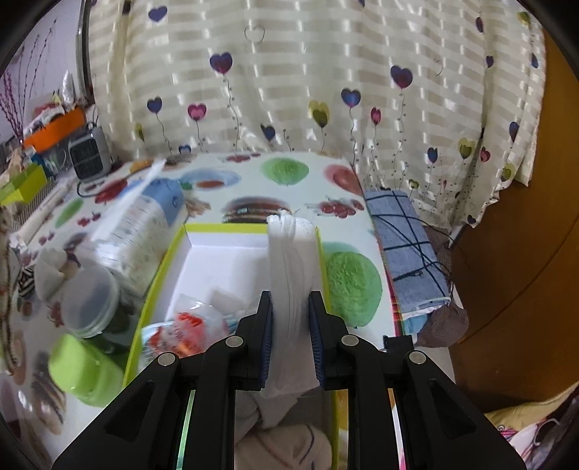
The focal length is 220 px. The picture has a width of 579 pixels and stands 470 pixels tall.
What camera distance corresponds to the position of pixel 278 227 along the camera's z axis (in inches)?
5.03

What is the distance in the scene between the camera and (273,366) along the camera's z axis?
4.14 inches

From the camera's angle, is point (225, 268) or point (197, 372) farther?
point (225, 268)

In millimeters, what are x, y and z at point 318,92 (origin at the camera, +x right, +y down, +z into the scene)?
(76, -365, 450)

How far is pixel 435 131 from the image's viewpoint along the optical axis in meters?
0.469

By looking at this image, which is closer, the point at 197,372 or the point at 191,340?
the point at 197,372

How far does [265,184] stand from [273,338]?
0.282m

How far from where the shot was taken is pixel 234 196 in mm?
328

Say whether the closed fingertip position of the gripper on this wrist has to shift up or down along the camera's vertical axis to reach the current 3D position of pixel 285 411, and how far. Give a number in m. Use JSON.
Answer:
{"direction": "down", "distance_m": 0.064}

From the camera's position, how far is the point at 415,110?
447 millimetres

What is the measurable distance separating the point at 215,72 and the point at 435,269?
74.8 centimetres

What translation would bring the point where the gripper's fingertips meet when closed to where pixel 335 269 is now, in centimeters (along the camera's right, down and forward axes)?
(5.0, -0.7, 10.6)

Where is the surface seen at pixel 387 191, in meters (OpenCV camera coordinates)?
(0.299, -0.155, 0.612)

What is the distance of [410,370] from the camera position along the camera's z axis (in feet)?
0.186

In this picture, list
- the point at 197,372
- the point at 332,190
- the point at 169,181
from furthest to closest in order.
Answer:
the point at 332,190 → the point at 169,181 → the point at 197,372

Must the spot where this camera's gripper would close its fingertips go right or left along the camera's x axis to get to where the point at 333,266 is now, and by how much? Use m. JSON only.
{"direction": "right", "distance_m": 0.048}

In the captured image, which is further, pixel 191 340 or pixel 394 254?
pixel 394 254

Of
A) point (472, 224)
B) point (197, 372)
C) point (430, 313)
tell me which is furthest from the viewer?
point (472, 224)

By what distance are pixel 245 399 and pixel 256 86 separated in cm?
57.2

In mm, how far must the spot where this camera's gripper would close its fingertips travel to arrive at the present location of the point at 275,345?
29

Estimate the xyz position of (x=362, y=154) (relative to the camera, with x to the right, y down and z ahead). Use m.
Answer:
(0.199, -0.237, 0.540)

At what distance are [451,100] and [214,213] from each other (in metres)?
0.664

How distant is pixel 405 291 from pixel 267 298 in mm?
430

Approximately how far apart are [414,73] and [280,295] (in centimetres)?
62.0

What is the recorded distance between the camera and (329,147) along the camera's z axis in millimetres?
550

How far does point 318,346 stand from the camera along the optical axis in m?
0.080

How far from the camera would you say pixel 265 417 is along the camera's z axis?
96mm
